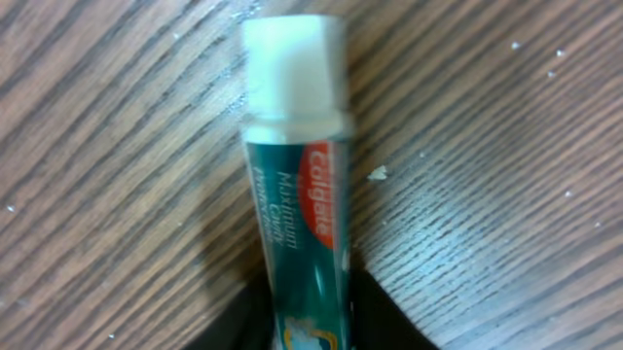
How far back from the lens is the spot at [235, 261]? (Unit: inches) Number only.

3.6

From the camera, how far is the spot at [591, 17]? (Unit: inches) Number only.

2.7

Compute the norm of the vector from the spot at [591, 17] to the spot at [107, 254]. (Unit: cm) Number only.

13.8

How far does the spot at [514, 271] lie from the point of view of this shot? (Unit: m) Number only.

0.091

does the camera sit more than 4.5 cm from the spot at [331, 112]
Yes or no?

Yes.

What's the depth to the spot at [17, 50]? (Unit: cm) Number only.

7.5

